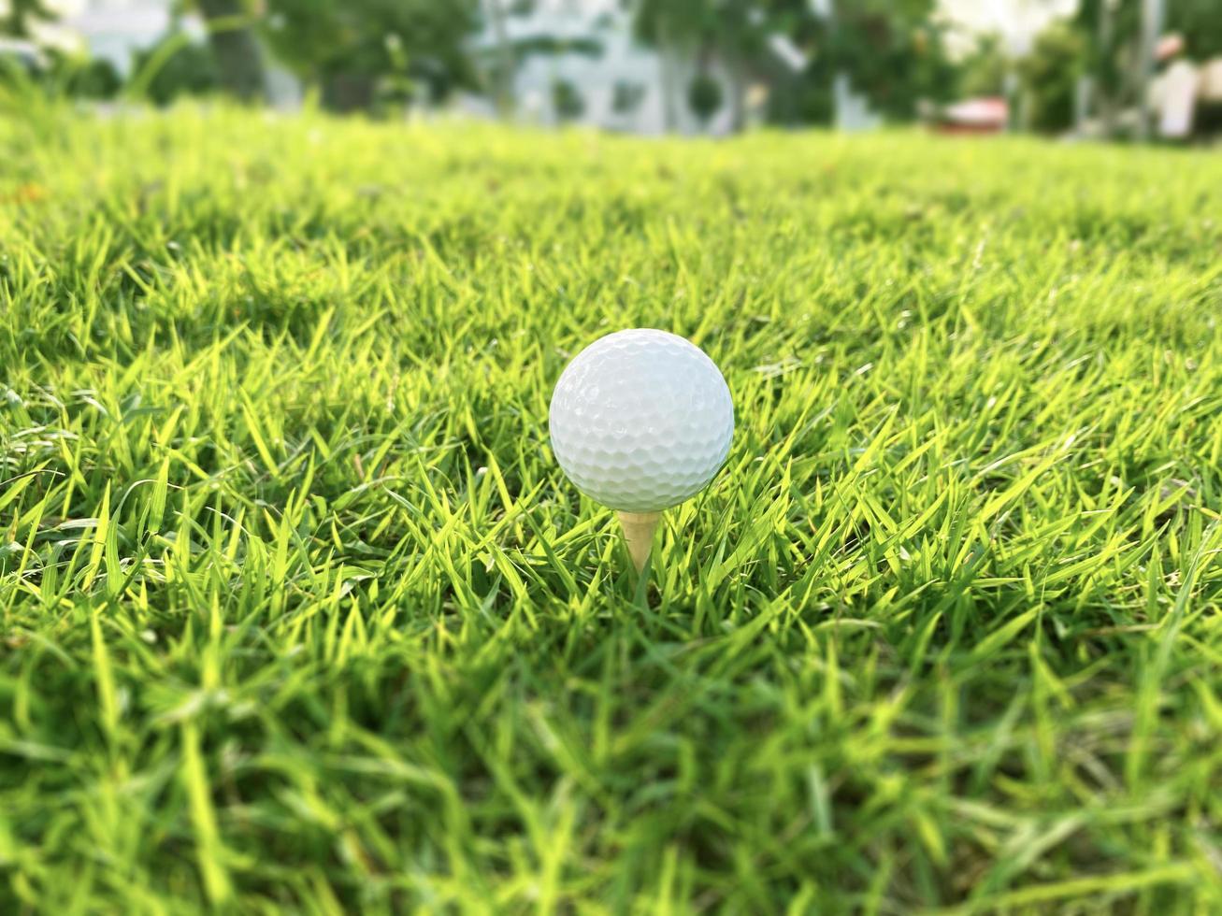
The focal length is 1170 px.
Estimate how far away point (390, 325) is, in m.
0.293
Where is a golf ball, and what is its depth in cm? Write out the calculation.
Position in the image: (640, 419)
Endpoints: (560, 463), (721, 378)
Apparent size = √((721 - 560)² + (463 - 378)²) = 182 px
Actual size ≈ 4.2 cm
Depth = focal length · actual size / apparent size = 1170 · 4.2 / 182 = 27.0 cm
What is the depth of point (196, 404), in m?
0.280
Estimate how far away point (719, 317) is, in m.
0.293
